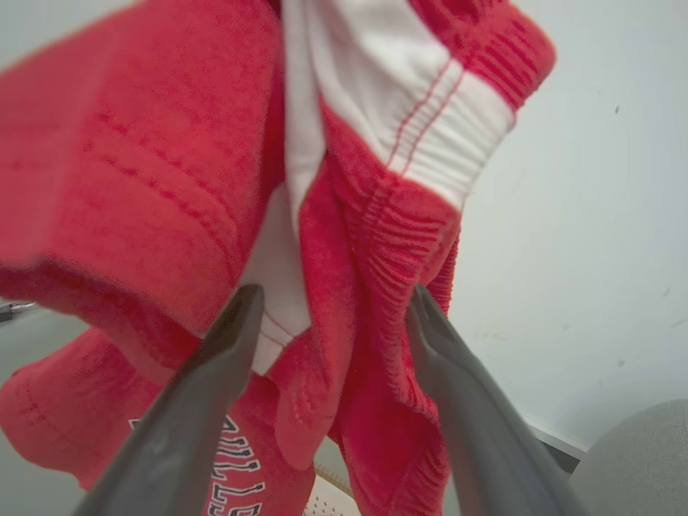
Pixel x=640, y=200 is at a depth of 17.4 inches.
Between pixel x=633, y=288 and pixel x=567, y=35, the distance is 13.7 inches.
Weighing pixel x=561, y=200 against pixel x=648, y=107 for camera distance, the nearer is pixel x=648, y=107.
From the look of it, pixel x=684, y=102 is 15.6 inches from the camera.
The depth of pixel x=579, y=65 is 17.5 inches.
